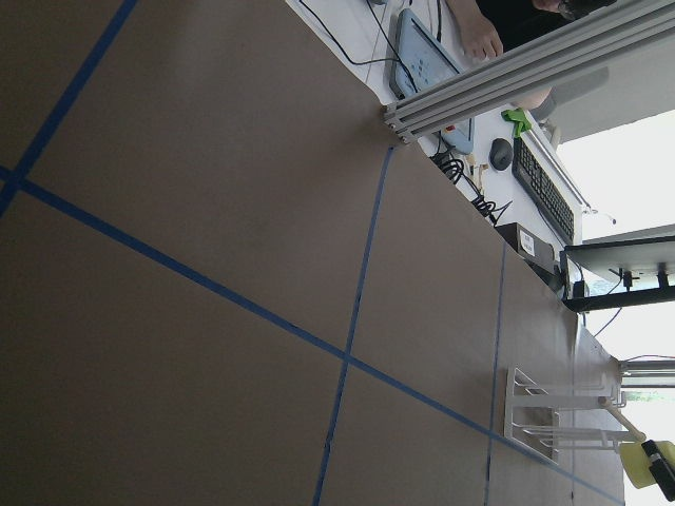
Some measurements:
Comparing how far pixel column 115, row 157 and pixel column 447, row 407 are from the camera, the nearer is pixel column 115, row 157.
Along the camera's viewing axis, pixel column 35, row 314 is 37.2cm out.
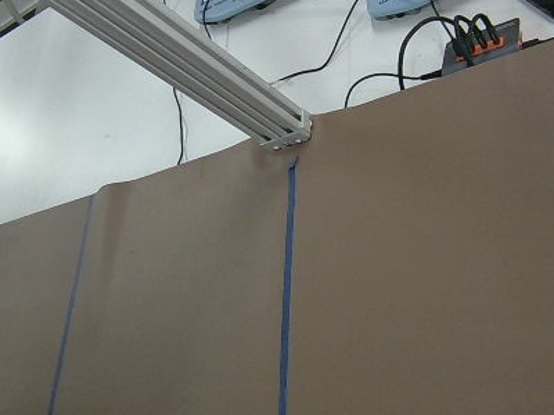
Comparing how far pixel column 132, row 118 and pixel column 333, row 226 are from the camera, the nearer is pixel column 333, row 226.
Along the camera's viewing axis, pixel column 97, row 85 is 134.5cm out.
